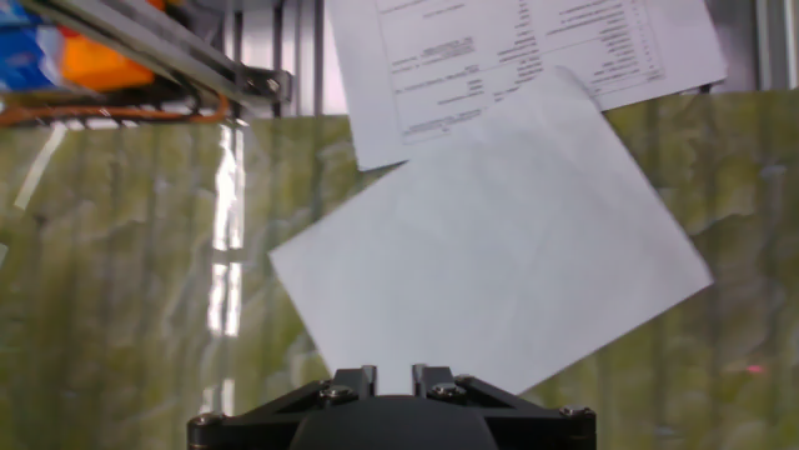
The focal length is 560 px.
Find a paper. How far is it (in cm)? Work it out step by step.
Position in the image: (508, 251)
Endpoints: (331, 370), (638, 170)
Size in pixels = sqrt((638 - 331)**2 + (370 - 170)**2) = 366 px
Actual size ~ 29.8 cm
Distance = focal length * actual size / size in pixels = 560 * 29.8 / 366 = 45.6 cm
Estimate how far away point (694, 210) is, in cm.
43.4
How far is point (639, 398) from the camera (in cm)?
42.9
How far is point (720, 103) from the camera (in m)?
0.437
